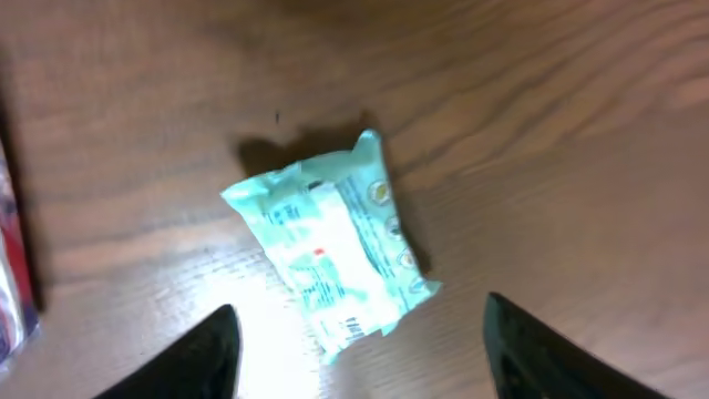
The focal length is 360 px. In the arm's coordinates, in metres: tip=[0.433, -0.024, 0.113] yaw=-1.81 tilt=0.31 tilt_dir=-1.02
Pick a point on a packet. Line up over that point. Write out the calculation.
Packet: at (316, 208)
Going straight down, the gripper lands at: (313, 232)
Gap right in the picture ≈ 0.002 m
Gap up in the picture ≈ 0.012 m
Picture right, in the arm's axes = (cos(yaw), sin(yaw)) = (cos(-1.81), sin(-1.81)) = (-0.237, -0.972)
Picture up, in the arm's axes = (-sin(yaw), cos(yaw)) = (0.972, -0.237)
Move = gap right × picture right + gap up × picture up = 0.002 × (-0.237, -0.972) + 0.012 × (0.972, -0.237) = (0.011, -0.005) m
Goal = tip + move = (0.433, -0.024) + (0.011, -0.005) = (0.444, -0.029) m
Distance to move = √(0.011² + (-0.005)²) = 0.012 m
Lined up before moving (within 0.02 m)? 0.012 < 0.02, so yes
